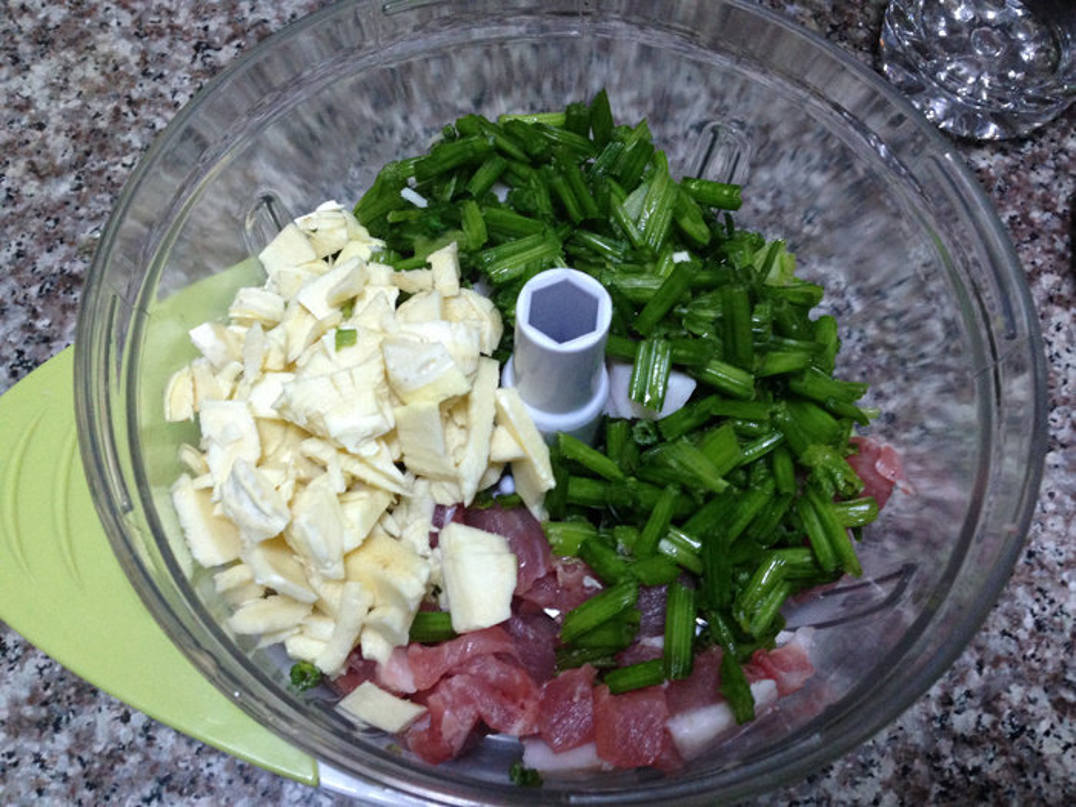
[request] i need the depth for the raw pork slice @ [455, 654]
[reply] about 24.4 cm
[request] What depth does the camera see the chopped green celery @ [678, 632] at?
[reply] about 24.6 cm
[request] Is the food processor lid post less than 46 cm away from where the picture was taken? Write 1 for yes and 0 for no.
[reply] 1
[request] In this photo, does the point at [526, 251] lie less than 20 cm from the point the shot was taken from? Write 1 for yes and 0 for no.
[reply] 0
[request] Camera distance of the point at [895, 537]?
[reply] about 27.3 cm
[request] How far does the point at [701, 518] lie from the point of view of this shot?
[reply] about 25.3 cm
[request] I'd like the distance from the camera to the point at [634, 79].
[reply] about 30.2 cm
